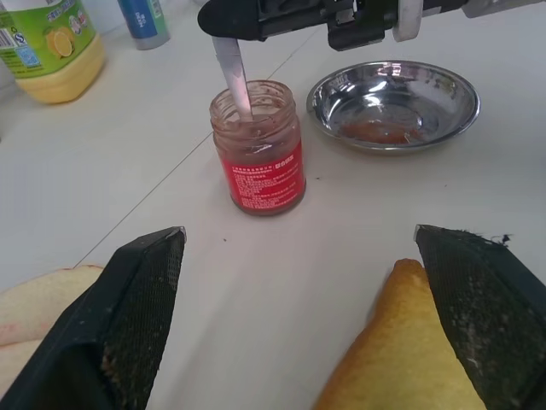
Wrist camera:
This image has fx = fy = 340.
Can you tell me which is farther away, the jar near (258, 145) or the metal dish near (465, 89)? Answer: the metal dish
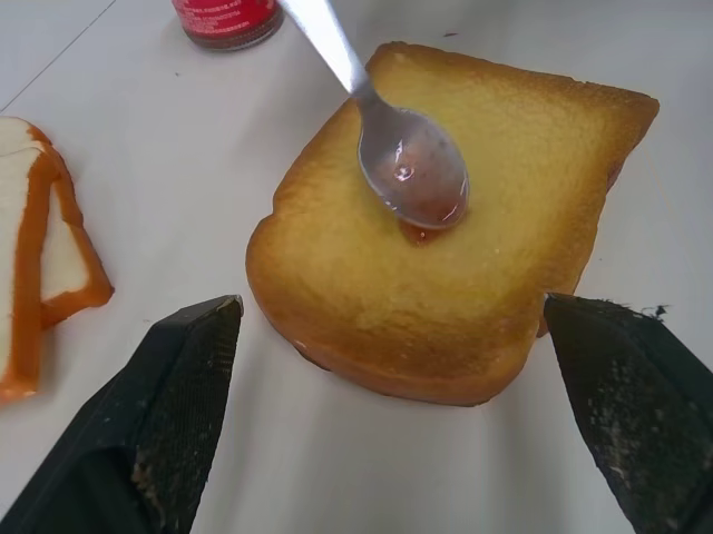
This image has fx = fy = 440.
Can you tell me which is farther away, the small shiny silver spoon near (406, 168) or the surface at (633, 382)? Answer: the small shiny silver spoon near (406, 168)
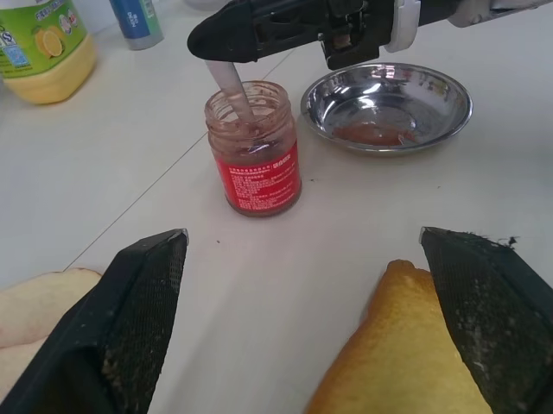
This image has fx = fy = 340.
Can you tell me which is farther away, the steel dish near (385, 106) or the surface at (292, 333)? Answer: the steel dish near (385, 106)
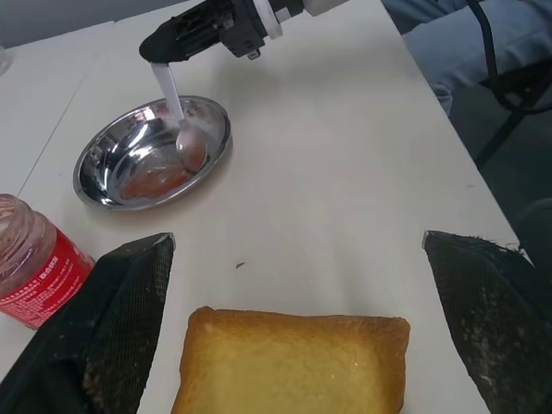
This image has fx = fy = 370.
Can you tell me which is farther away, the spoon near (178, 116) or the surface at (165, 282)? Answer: the spoon near (178, 116)
